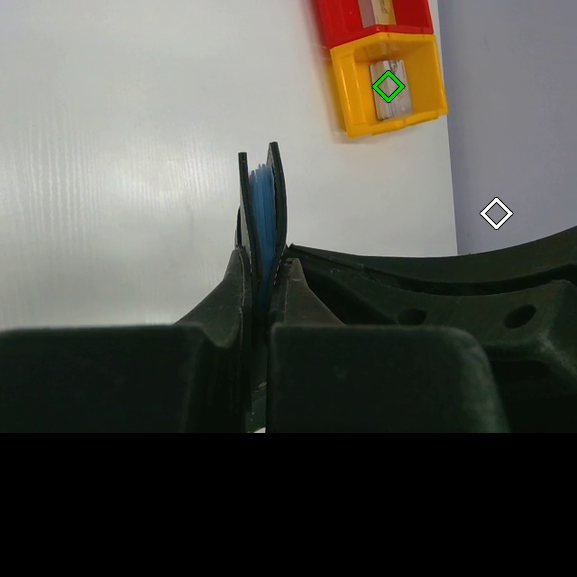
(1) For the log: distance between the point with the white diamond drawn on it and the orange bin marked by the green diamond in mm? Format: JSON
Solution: {"estimate_mm": 341}
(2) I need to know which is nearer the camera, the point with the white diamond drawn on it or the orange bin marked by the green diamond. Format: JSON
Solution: {"estimate": "orange bin marked by the green diamond"}
